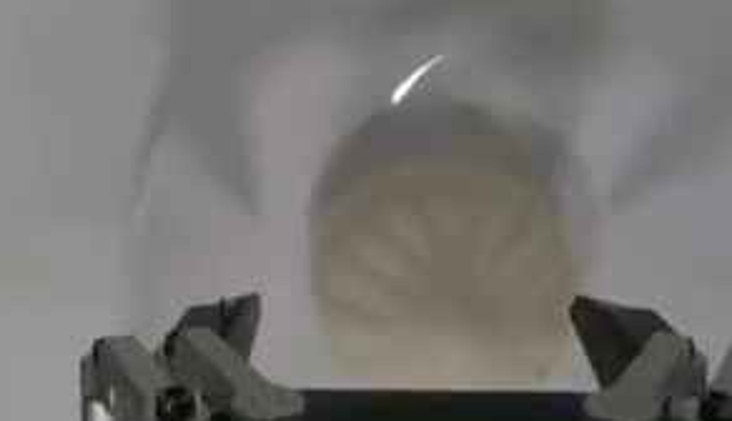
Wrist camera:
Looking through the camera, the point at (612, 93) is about 9.9 inches away.
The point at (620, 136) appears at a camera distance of 10.1 inches.
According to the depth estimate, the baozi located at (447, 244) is 10.1 inches from the camera.
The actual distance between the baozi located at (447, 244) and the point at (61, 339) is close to 5.2 inches.
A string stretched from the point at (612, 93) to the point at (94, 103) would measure 6.5 inches.
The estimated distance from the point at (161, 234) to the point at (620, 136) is 5.7 inches.
